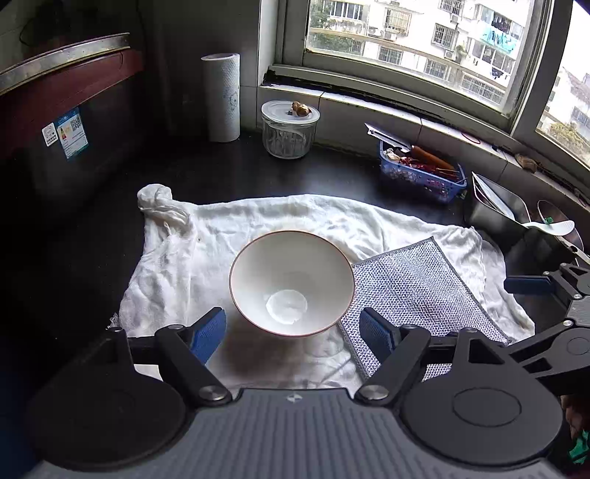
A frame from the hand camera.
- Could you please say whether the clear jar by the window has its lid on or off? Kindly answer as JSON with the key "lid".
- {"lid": "on"}
- Which is farther out, point x=465, y=109 or the white cloth at x=177, y=258?
- Point x=465, y=109.
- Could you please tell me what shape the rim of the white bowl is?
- Round, like a circle
- I'm trying to figure out if the dark table at x=207, y=173 or the white bowl at x=291, y=284 is closer to the camera. Which?
- The white bowl.
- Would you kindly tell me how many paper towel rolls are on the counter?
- There is one paper towel roll on the counter.
